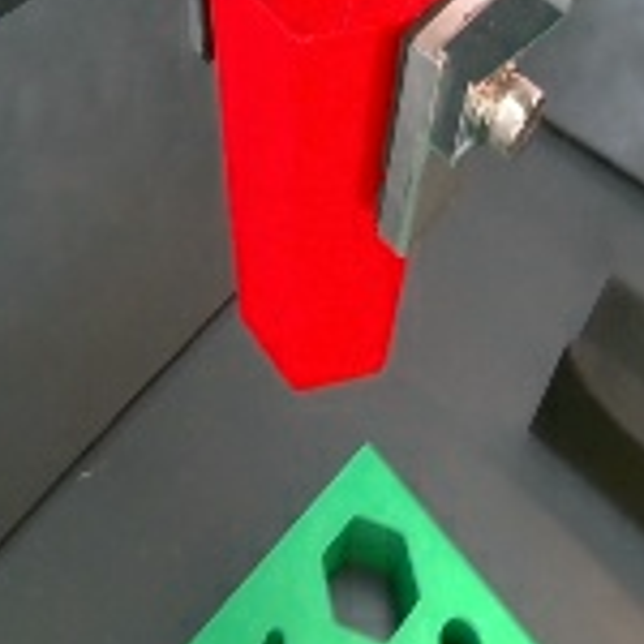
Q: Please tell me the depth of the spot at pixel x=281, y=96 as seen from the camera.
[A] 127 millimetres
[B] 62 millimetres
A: A
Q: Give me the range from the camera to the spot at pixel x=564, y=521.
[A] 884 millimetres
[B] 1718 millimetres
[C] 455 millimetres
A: C
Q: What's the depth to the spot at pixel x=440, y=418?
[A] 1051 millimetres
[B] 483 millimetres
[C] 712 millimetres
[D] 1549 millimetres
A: B
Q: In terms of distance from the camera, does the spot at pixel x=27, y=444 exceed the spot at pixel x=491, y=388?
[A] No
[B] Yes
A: A
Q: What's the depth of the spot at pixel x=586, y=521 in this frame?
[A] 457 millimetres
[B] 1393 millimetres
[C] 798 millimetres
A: A
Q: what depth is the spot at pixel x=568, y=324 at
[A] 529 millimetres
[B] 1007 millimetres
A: A
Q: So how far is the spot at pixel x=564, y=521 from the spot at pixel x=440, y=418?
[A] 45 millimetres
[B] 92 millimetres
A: B
